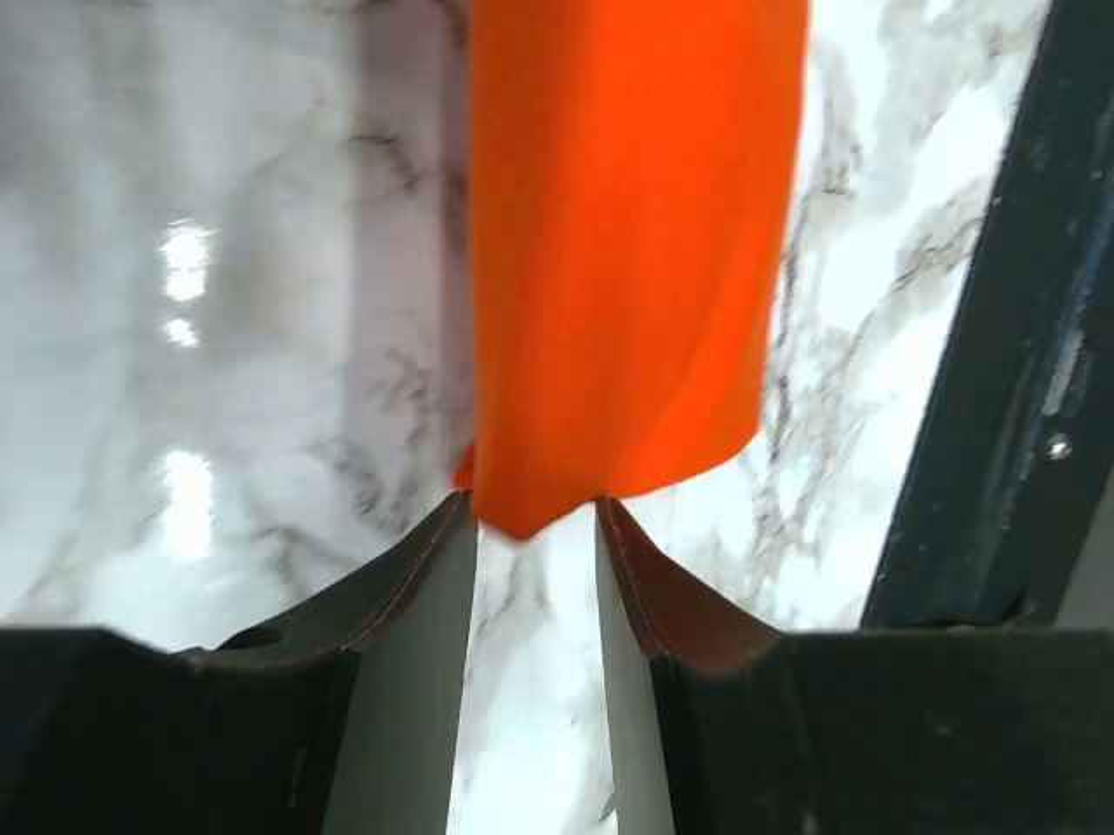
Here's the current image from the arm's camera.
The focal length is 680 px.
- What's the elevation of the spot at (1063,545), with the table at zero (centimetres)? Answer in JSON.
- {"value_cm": 0}
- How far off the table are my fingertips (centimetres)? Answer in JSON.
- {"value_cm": 5}
